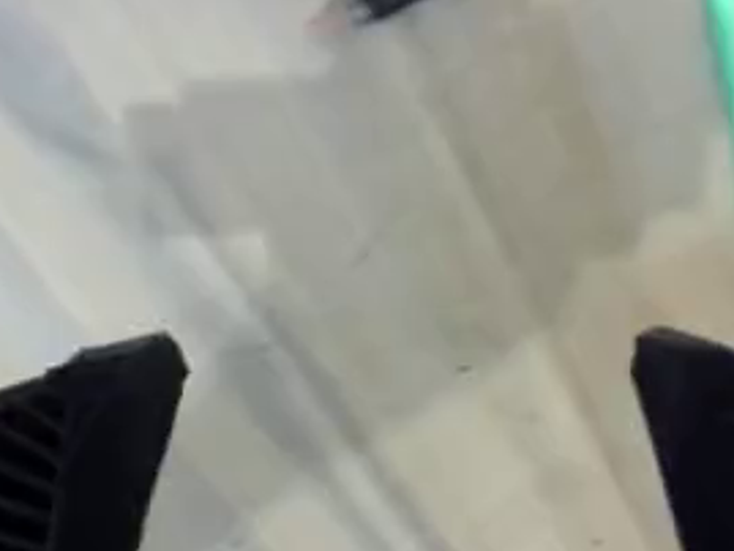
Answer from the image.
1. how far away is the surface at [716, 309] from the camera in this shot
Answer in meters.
Around 0.370 meters.
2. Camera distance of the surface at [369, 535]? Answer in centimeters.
Close to 42.6 centimeters.
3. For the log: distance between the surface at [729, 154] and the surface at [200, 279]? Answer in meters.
Best guess: 0.187 meters.
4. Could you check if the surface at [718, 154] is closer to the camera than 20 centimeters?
No
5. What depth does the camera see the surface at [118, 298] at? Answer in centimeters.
I'd estimate 35.4 centimeters.
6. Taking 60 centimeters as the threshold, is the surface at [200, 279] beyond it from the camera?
No
